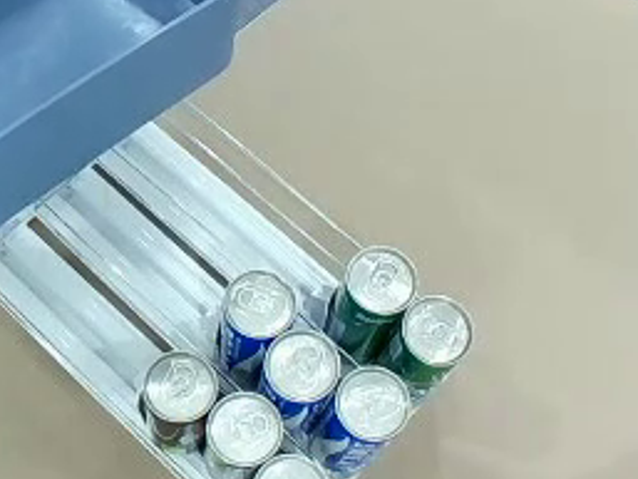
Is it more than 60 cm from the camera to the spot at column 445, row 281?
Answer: yes
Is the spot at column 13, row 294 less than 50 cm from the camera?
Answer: no
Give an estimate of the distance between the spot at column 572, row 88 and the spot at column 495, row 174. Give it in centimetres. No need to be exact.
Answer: roughly 15 cm
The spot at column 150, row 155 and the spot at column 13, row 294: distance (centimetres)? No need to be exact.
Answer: roughly 18 cm
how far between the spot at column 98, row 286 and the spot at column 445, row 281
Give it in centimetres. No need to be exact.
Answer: roughly 31 cm
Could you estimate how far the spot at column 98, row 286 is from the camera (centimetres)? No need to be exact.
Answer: roughly 75 cm
